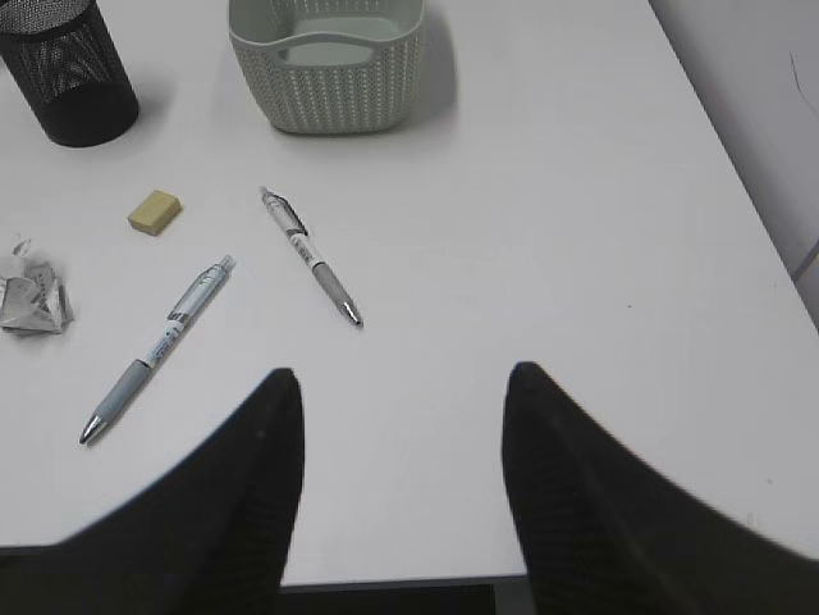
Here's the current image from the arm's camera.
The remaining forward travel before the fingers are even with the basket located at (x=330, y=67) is 37.9 cm.
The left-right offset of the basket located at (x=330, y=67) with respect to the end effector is 4.7 cm to the left.
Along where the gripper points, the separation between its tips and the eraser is 34.1 cm.
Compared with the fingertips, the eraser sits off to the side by 17.0 cm to the left.
